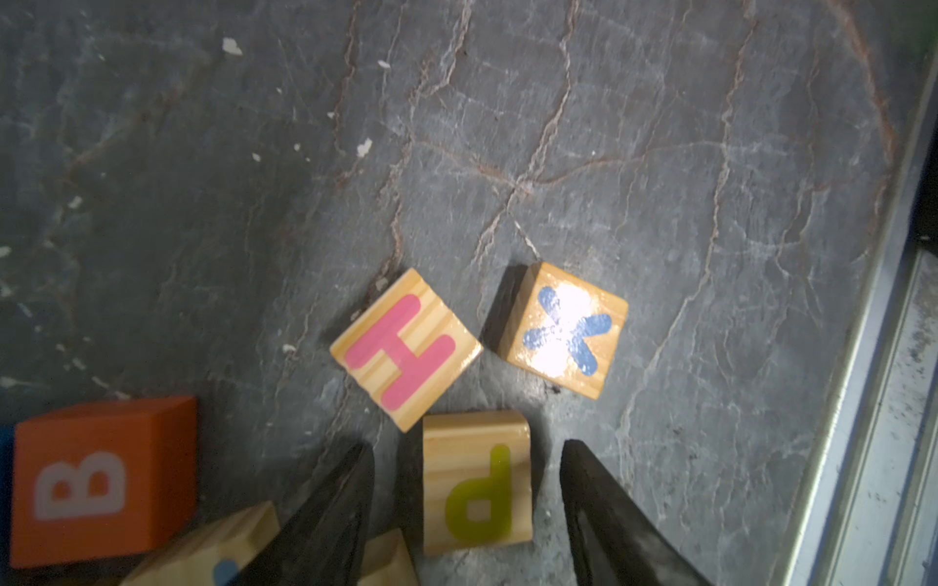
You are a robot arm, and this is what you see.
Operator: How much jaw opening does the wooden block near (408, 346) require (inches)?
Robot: 1.1 inches.
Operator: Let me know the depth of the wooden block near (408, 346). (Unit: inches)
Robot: 3.4 inches.
